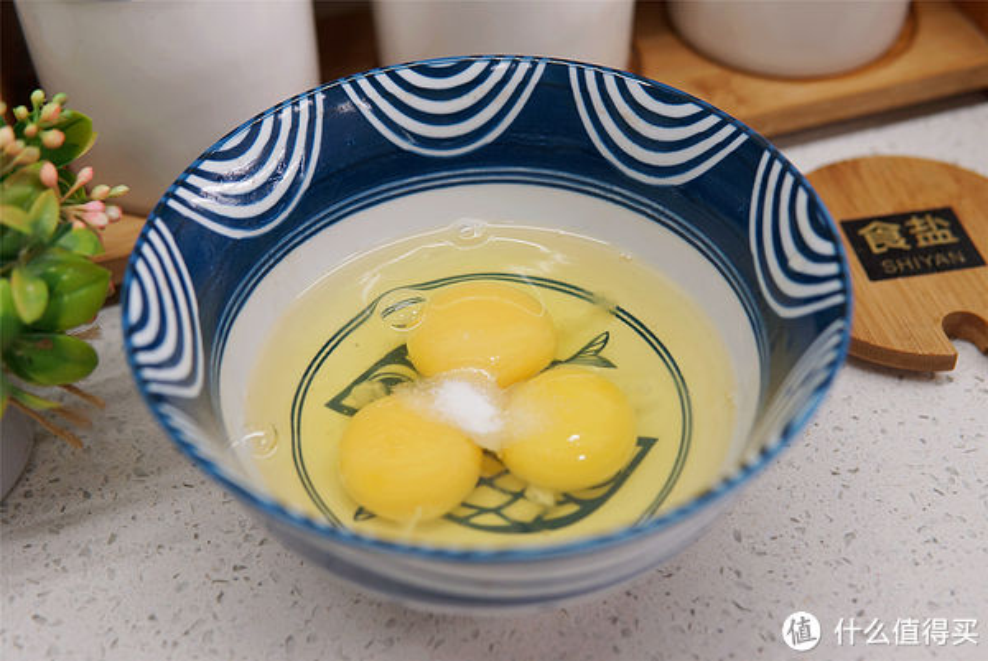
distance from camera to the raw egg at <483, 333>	0.403 m
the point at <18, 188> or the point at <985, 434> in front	The point at <18, 188>
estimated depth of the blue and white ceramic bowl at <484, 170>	0.431 m
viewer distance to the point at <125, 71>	0.424 m
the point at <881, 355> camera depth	0.444 m
